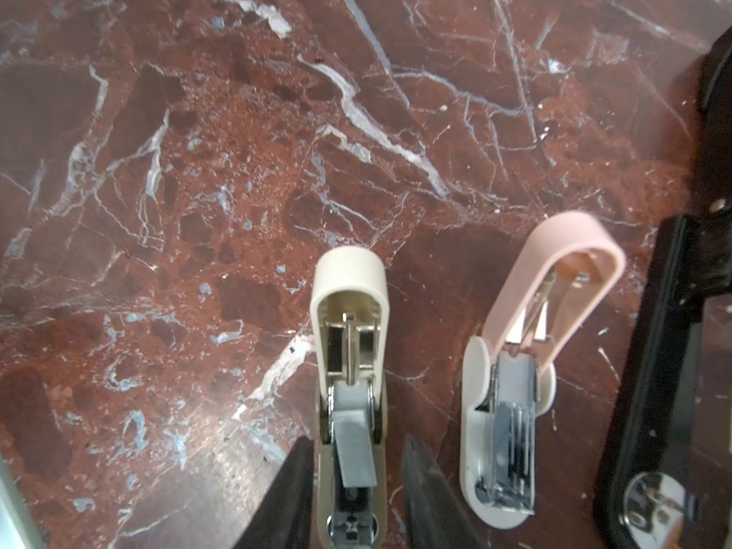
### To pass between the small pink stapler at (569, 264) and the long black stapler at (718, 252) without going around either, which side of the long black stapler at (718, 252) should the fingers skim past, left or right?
left

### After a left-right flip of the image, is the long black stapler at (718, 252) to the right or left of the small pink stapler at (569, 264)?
left

